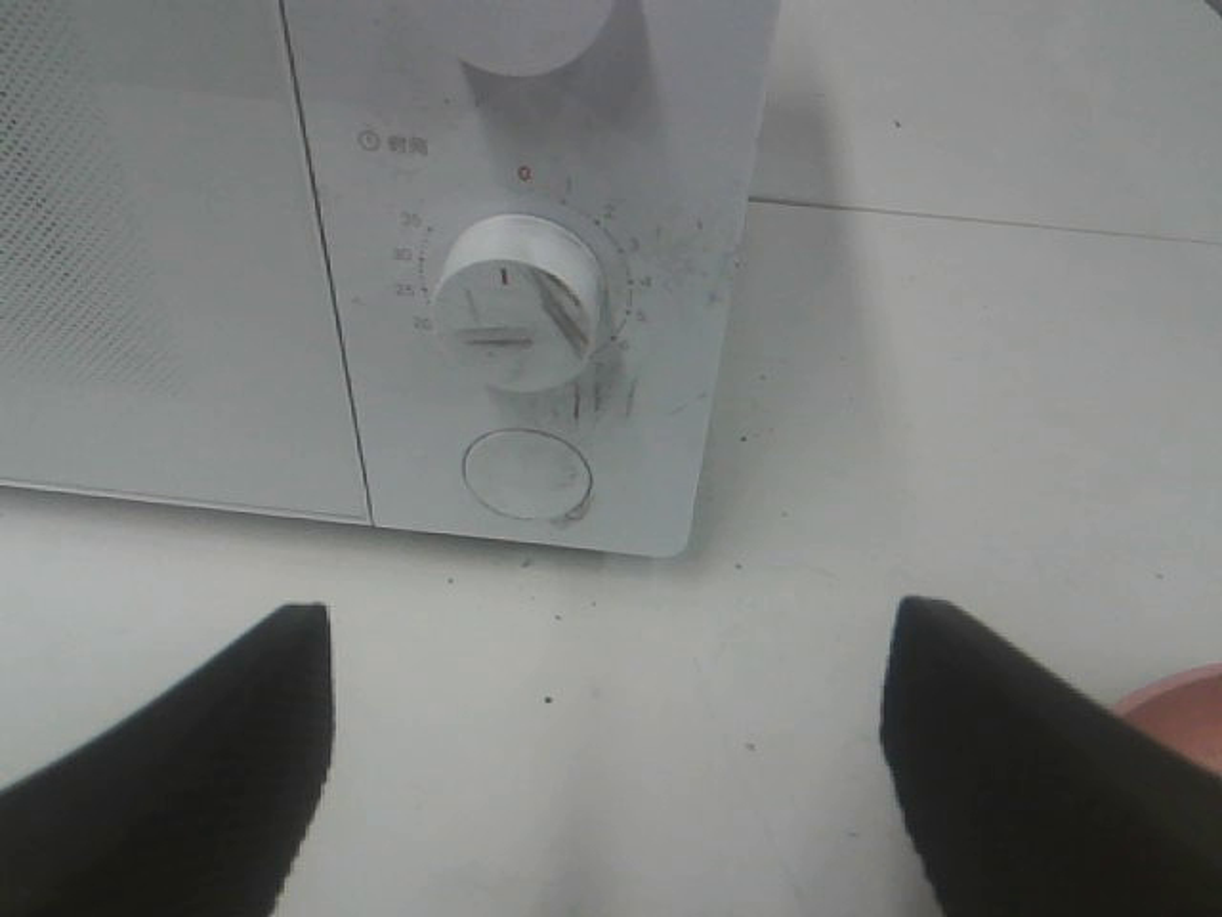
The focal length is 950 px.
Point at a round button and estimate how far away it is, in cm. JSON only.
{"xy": [524, 472], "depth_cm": 26.0}
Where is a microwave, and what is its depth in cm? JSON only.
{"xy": [367, 262], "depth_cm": 22.0}
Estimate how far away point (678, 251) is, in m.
0.21
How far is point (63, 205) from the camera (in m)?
0.22
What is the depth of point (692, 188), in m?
0.20
